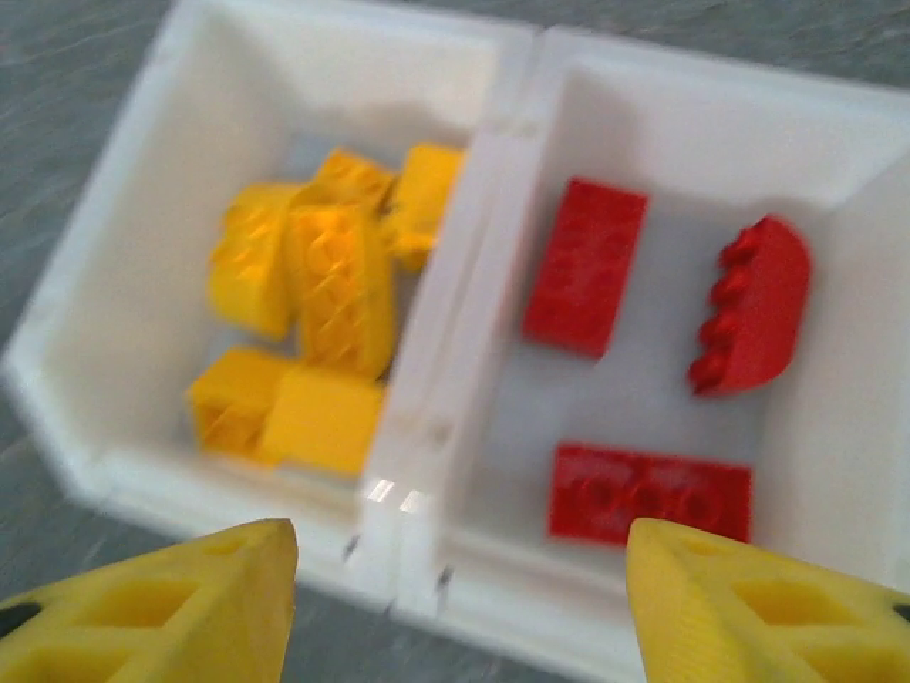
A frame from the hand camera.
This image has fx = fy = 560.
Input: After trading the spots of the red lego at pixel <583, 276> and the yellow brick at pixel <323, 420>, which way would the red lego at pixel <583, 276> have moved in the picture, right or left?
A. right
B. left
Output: B
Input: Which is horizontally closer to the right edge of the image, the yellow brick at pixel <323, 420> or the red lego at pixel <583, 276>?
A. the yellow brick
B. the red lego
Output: B
